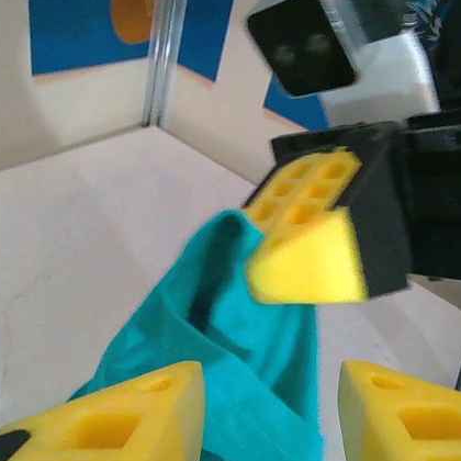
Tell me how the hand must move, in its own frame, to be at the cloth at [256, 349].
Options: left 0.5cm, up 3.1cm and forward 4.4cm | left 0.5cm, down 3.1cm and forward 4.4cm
left 0.5cm, down 3.1cm and forward 4.4cm
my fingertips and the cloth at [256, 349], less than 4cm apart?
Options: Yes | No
No
